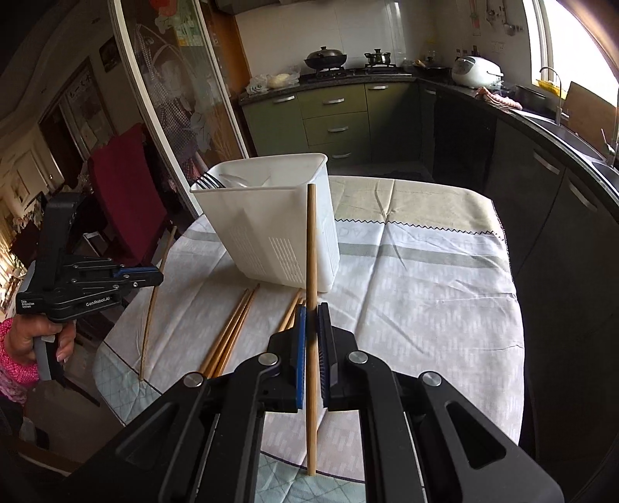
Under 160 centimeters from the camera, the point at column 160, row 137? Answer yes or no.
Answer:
yes
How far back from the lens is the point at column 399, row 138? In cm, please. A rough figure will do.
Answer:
The point at column 399, row 138 sits about 155 centimeters away.
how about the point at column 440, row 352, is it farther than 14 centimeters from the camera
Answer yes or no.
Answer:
yes
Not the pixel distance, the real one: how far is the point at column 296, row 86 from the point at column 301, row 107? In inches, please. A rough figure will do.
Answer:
It comes to 6 inches.
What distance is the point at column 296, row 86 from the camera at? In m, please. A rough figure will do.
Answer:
1.32 meters from the camera.
